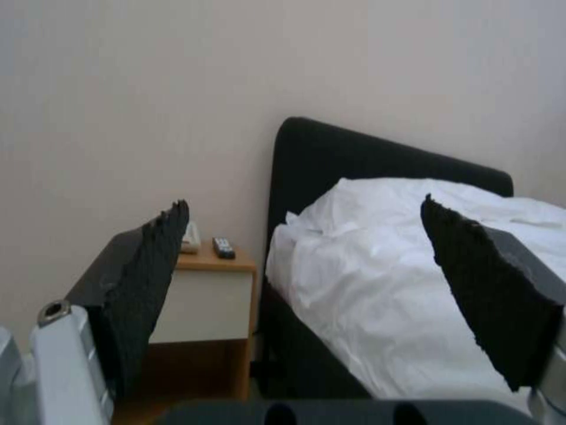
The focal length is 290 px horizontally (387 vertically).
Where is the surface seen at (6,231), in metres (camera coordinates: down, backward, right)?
(0.042, -0.873, -0.854)

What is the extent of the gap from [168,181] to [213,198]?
0.159 meters

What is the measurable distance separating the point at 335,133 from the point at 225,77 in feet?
1.445

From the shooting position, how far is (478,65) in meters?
1.369

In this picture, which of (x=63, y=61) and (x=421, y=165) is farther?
(x=421, y=165)

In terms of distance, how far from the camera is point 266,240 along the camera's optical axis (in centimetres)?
114.8

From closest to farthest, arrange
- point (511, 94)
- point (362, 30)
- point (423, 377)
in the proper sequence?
point (423, 377) < point (362, 30) < point (511, 94)

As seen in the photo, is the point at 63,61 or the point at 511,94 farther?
the point at 511,94

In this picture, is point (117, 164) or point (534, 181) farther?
point (534, 181)

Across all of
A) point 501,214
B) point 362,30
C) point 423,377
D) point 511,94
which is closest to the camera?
point 423,377

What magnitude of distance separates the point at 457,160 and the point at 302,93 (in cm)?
80.7

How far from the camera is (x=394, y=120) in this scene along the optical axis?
50.19 inches

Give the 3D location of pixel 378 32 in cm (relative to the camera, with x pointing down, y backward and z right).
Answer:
(-56.5, -118.6, 38.9)

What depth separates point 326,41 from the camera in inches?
44.38

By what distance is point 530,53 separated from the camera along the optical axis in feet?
4.786

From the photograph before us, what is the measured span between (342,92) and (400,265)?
82.5 centimetres

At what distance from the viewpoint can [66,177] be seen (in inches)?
35.71

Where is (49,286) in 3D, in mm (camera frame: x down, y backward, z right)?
(178, -921, -765)

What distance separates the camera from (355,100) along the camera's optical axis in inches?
47.25

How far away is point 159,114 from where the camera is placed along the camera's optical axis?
0.975m

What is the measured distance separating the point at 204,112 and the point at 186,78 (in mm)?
102

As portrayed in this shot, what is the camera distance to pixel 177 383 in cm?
89.9

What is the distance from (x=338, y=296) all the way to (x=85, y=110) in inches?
35.22
